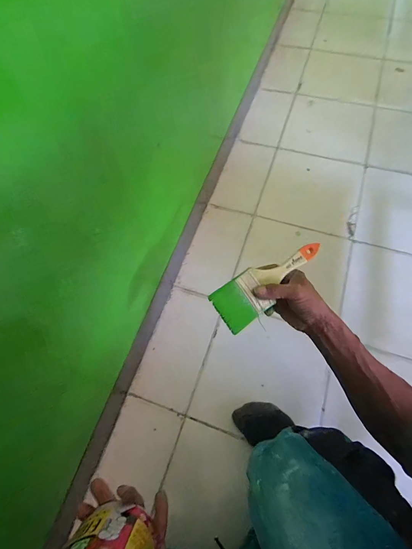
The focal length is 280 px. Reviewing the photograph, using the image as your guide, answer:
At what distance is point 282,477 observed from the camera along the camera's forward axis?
233mm

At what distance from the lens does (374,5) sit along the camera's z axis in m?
1.379

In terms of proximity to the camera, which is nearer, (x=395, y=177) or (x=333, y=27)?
(x=395, y=177)

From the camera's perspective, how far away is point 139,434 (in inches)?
25.74

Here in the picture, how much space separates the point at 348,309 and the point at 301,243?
225mm

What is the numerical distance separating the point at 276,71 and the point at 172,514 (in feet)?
5.511

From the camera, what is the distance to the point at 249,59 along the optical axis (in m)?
1.103

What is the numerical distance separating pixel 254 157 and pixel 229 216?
278 millimetres

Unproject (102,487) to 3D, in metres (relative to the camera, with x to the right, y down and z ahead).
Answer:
(-0.135, 0.277, 0.360)

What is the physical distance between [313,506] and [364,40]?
1.739 meters

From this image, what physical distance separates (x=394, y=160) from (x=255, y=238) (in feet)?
2.460

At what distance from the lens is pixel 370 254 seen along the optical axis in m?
0.796

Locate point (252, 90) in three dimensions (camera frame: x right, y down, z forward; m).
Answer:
(0.175, -0.690, 1.051)

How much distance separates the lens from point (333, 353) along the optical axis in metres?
0.441

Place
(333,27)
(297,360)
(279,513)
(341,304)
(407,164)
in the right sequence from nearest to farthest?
(279,513)
(297,360)
(341,304)
(407,164)
(333,27)

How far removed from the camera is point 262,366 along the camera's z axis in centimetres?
70.1

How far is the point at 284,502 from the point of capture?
0.717 ft

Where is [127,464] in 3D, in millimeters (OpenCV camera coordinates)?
(-179, 437, 636)

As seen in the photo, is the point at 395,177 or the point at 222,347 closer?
the point at 222,347

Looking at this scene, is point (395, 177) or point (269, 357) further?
point (395, 177)

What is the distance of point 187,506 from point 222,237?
79.1cm

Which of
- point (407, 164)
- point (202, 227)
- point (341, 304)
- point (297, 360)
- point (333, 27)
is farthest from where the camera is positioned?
point (333, 27)

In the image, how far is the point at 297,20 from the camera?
4.715 feet
